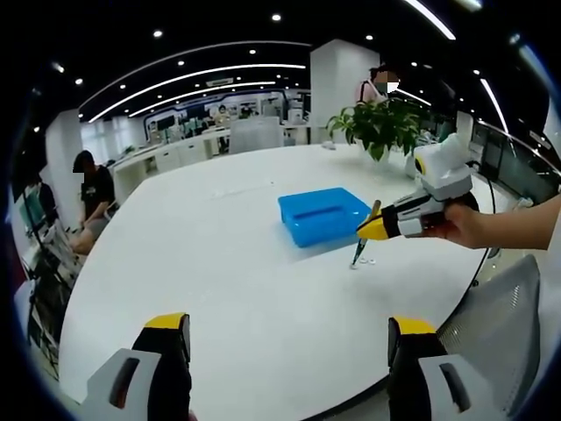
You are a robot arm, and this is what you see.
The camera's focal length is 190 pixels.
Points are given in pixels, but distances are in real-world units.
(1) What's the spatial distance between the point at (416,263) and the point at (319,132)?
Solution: Straight line: 302.4cm.
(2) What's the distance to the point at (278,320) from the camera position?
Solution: Depth: 23.1cm.
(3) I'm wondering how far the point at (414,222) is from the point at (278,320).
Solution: 22.1cm
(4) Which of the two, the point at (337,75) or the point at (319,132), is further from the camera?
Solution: The point at (319,132), it's more distant.
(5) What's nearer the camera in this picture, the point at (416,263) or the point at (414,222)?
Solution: The point at (414,222) is nearer.
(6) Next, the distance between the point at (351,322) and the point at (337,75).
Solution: Looks like 304.0cm.
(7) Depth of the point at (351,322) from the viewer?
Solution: Depth: 22.1cm.
